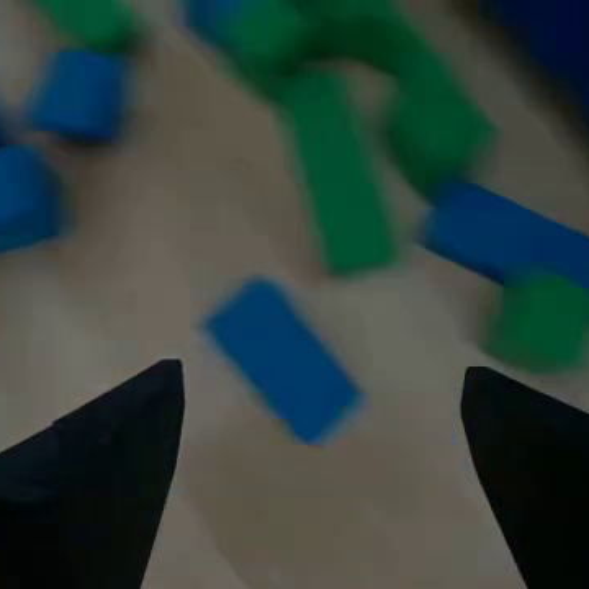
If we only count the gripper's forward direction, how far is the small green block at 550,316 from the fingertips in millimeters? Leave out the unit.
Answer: 81
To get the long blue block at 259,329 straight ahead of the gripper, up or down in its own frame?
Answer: down
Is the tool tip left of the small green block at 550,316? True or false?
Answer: true
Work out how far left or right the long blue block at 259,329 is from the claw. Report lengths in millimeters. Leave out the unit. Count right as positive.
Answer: -16
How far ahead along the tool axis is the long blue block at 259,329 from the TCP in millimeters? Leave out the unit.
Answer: 85
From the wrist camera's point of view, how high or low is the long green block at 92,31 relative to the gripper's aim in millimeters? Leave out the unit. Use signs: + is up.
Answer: 84
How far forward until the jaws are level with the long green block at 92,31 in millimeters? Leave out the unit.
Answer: 170
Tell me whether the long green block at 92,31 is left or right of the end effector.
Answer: left
